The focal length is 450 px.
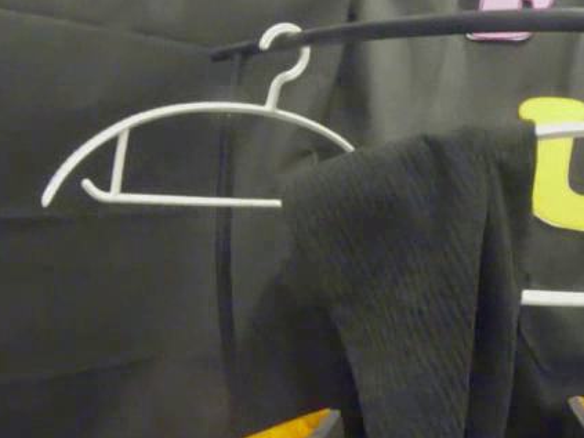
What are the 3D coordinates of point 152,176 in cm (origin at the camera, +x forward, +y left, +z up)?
(89.6, 30.0, 9.3)

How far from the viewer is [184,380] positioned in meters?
0.95

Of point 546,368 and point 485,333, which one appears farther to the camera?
point 546,368

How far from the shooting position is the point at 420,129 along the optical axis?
107.5 cm

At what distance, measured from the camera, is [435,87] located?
42.67 inches

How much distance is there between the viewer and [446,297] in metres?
0.15

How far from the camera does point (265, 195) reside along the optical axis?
1102 mm

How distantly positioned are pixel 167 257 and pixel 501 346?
0.86 meters

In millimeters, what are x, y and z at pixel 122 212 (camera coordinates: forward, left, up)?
(858, 354, 10)

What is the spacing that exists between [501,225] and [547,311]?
0.11 meters

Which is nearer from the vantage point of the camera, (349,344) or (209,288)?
(349,344)

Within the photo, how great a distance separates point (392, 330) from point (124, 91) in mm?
848

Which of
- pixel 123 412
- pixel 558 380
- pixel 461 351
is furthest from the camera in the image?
pixel 123 412

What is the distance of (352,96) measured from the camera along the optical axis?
1148 millimetres

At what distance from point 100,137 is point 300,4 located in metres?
1.02

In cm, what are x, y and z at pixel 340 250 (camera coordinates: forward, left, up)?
(16.3, -1.8, -1.3)

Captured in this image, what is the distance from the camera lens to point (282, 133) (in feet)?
3.71

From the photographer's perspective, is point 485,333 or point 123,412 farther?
point 123,412

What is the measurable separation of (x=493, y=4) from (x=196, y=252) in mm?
1068

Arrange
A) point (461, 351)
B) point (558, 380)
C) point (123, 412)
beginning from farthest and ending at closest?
point (123, 412), point (558, 380), point (461, 351)

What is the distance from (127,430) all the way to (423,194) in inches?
39.29

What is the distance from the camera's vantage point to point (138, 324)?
2.912 ft

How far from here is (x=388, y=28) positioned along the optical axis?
1.062 ft
